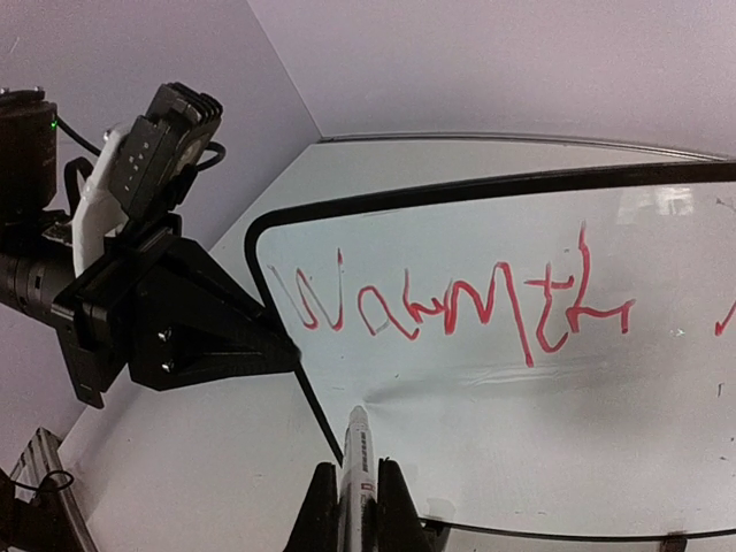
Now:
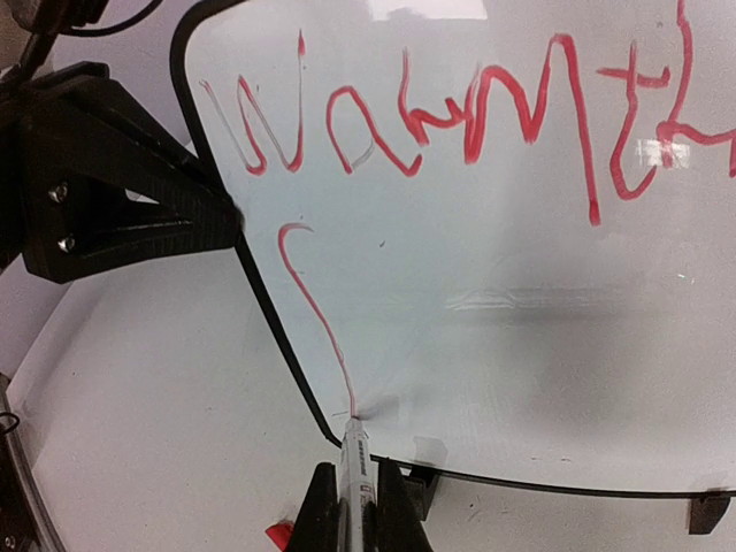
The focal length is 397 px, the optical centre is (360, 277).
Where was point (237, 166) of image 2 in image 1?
[297, 322]
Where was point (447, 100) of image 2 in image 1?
[433, 299]
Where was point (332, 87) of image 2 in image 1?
[361, 285]
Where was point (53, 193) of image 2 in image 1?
[162, 335]
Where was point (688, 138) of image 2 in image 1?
[589, 315]
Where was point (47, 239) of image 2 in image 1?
[152, 362]
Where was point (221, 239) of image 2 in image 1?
[285, 366]
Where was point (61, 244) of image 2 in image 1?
[164, 366]
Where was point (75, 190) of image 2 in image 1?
[176, 329]
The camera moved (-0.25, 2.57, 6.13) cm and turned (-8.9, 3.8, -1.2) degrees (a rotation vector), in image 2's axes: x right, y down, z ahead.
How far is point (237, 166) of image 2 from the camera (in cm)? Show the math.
Match in image 1: (297, 322)
Lens distortion: too large to triangulate
Estimated depth ≈ 11.4 cm
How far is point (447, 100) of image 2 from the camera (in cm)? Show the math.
Match in image 1: (433, 299)
Lens distortion: too large to triangulate
Estimated depth ≈ 8.1 cm
